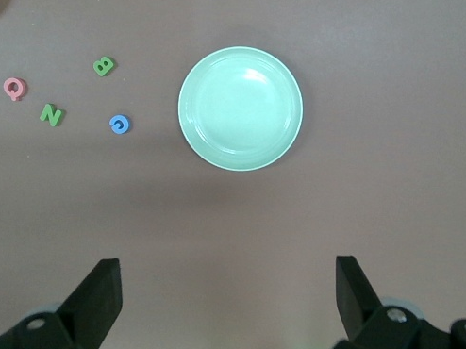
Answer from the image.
Operator: How wide is the mint green plate at (241,105) from the gripper's point of view?
A) 48.6 centimetres
B) 12.5 centimetres
C) 19.7 centimetres
D) 30.9 centimetres
Robot: C
